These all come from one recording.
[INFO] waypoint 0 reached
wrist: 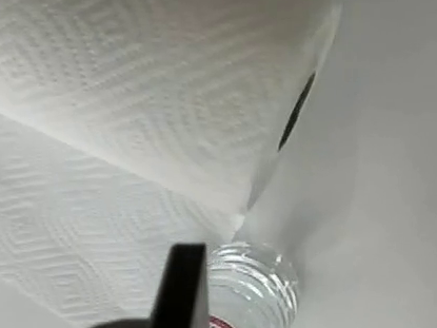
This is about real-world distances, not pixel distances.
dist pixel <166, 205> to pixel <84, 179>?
0.058 m

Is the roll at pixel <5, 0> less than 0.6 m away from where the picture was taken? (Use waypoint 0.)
Yes

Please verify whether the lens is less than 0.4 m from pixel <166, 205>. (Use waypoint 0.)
No

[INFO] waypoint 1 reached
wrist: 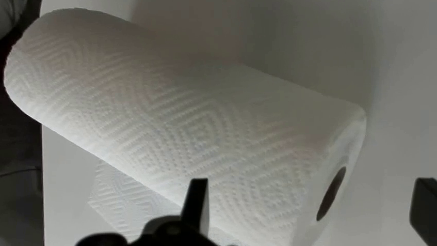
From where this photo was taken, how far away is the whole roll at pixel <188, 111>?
0.258 m

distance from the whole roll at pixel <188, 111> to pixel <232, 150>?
0.044 m

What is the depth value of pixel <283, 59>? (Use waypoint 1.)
0.337 m

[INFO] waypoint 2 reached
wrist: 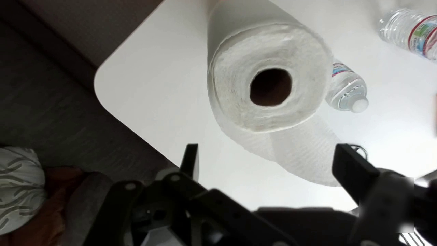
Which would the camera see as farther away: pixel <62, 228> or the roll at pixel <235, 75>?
Pixel <62, 228>

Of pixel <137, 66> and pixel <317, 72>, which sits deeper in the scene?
Pixel <137, 66>

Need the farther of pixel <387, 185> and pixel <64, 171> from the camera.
Pixel <64, 171>

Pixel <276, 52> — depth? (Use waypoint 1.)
0.340 m

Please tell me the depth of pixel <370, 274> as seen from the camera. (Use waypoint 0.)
0.466 m

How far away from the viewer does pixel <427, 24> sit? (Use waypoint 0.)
0.404 m

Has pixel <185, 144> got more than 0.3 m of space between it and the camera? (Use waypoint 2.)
Yes

